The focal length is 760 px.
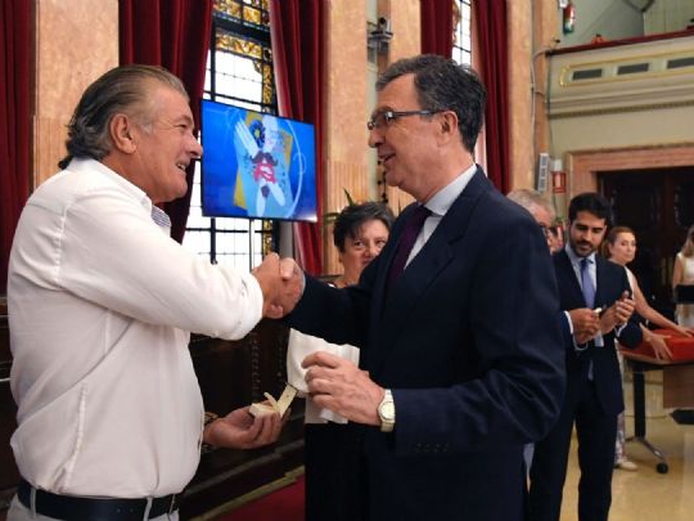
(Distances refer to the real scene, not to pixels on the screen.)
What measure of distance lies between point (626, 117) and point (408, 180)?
9.84m

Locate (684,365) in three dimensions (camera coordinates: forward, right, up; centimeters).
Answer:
(550, 239, -75)

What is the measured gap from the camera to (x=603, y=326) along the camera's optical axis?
324 centimetres

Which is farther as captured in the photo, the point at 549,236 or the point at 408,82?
the point at 549,236

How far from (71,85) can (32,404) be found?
3218mm

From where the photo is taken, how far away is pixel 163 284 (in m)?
1.35

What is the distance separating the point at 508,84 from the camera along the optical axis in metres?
9.79

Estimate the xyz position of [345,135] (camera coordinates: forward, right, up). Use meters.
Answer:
(6.73, -0.02, 1.10)

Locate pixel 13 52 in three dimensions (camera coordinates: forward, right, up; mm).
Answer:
(3912, -1731, 1081)

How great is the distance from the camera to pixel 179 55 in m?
5.01

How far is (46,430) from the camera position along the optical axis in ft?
4.66

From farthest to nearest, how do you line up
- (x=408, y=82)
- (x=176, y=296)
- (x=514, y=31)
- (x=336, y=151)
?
1. (x=514, y=31)
2. (x=336, y=151)
3. (x=408, y=82)
4. (x=176, y=296)

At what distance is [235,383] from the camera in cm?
410

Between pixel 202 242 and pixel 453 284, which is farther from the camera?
pixel 202 242

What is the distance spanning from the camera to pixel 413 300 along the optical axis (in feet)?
4.91

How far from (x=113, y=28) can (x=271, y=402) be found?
3.48 meters

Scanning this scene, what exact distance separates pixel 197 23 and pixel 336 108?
177 centimetres

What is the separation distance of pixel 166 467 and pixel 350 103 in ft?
18.4

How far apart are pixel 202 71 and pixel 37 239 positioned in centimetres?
390

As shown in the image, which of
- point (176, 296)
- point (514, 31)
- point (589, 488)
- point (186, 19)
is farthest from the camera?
point (514, 31)

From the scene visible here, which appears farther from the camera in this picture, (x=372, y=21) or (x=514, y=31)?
(x=514, y=31)

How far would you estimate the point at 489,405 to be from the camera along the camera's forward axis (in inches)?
53.5

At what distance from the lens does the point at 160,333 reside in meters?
1.49
